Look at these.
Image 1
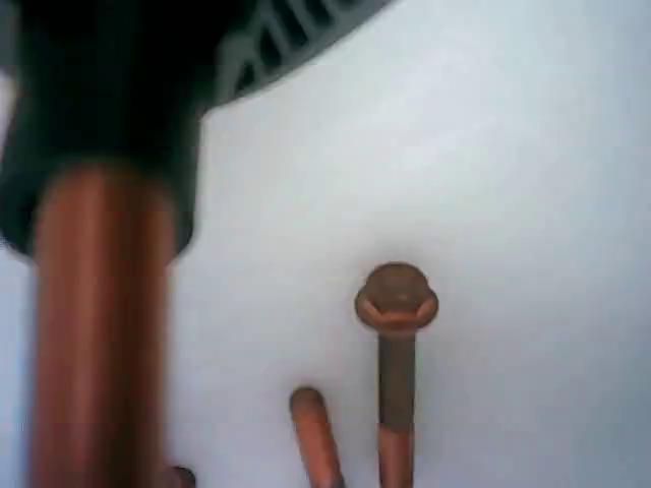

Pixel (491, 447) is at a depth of 0.20 m.
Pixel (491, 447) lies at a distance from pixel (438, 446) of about 0.02 m.
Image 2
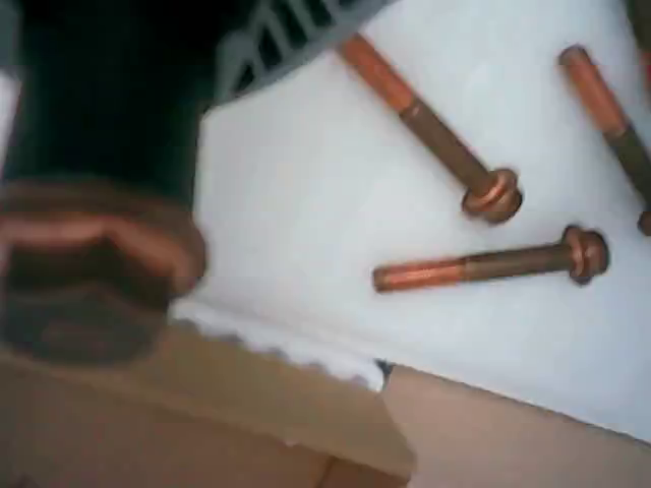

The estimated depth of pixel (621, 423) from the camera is 0.23 m.
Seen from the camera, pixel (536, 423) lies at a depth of 0.23 m.
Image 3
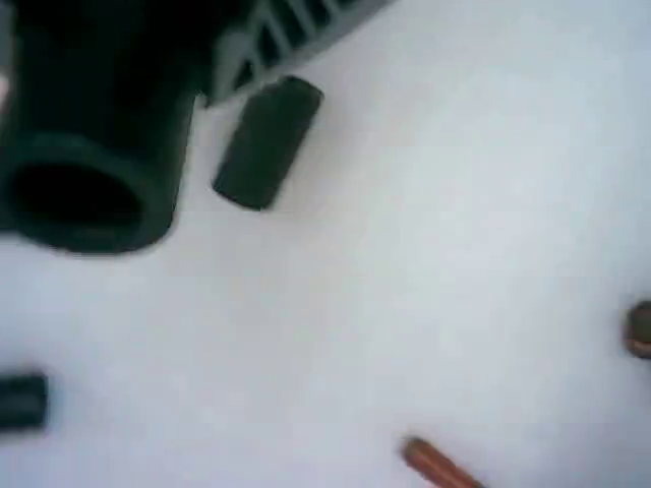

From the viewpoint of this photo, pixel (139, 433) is 0.25 m away.
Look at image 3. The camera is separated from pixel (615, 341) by 0.26 m.
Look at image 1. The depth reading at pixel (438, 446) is 0.20 m.
